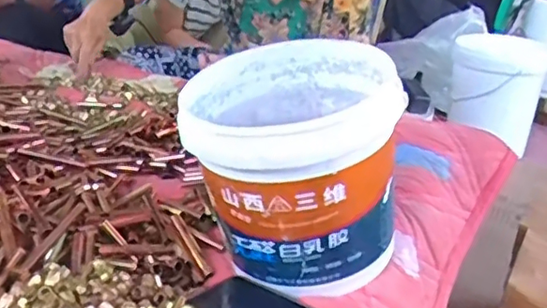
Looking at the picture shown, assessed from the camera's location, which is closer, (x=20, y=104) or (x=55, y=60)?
(x=20, y=104)

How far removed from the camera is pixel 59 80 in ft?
4.012

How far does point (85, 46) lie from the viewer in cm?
122.8

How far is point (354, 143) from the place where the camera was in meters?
0.509

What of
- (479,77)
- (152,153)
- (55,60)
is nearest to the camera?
(152,153)

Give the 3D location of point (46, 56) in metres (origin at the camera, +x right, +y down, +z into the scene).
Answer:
(-0.518, -0.221, 1.341)

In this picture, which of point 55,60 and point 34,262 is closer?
point 34,262

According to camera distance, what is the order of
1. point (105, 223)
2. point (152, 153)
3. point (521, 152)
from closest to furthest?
point (105, 223) → point (152, 153) → point (521, 152)

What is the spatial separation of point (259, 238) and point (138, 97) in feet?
2.071

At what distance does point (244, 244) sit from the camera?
0.570 metres

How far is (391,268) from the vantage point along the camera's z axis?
625mm

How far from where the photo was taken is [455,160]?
0.912 metres

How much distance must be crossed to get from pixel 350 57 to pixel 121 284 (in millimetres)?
336

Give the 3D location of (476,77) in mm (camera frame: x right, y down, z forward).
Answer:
(743, -280, 2159)

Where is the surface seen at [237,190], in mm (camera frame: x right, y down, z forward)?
(-32, 32, 529)

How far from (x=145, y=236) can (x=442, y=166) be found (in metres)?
0.447

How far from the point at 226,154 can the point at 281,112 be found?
0.202 metres

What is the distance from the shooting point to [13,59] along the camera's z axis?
132.4cm

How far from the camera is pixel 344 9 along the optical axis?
1286mm

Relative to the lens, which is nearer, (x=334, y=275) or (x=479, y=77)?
(x=334, y=275)

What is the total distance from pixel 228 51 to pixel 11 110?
0.624 metres

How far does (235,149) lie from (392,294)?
0.785ft

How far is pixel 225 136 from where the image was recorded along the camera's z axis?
1.644 ft
